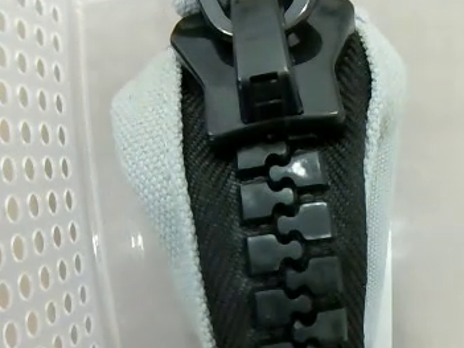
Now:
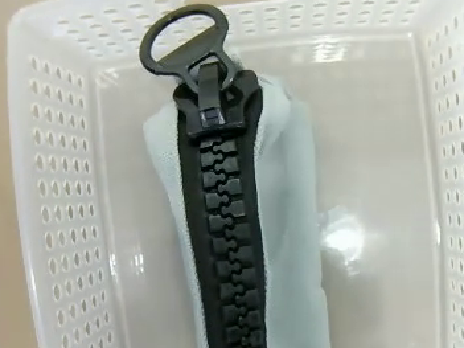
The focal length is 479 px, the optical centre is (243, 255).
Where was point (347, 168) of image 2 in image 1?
[441, 144]
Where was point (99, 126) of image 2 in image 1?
[83, 77]
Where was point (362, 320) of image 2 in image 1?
out of view
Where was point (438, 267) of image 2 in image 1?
out of view
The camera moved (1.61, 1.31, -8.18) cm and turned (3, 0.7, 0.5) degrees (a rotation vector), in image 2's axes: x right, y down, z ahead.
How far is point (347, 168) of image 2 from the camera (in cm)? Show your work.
In image 1: (441, 144)
Lens distortion: too large to triangulate
Estimated depth ≈ 25.2 cm
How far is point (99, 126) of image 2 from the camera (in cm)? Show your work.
In image 1: (83, 77)
Lens distortion: too large to triangulate
Estimated depth ≈ 25.2 cm
